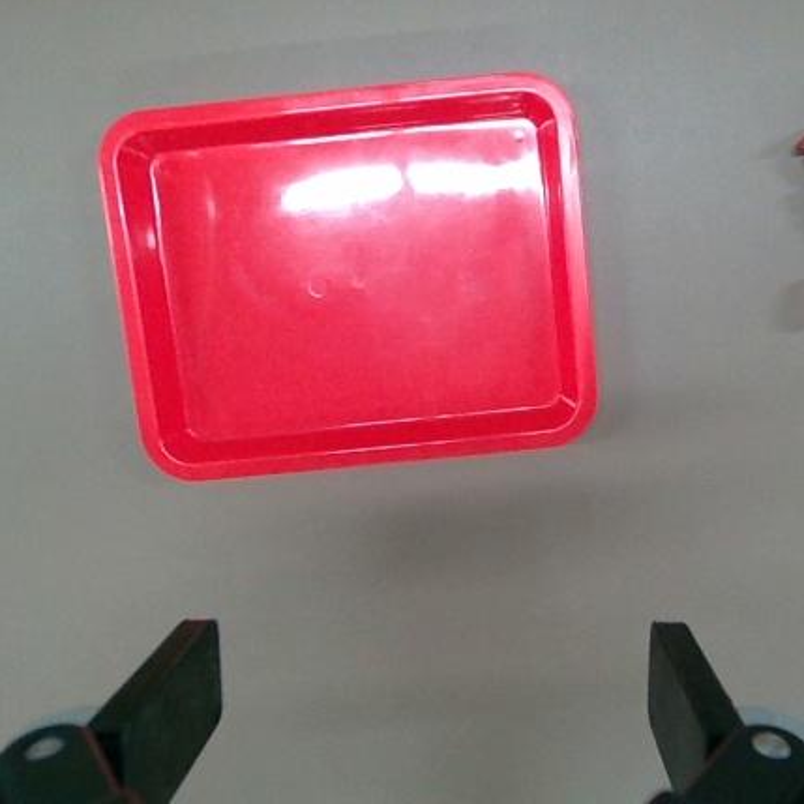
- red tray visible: Y
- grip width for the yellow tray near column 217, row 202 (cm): not in view
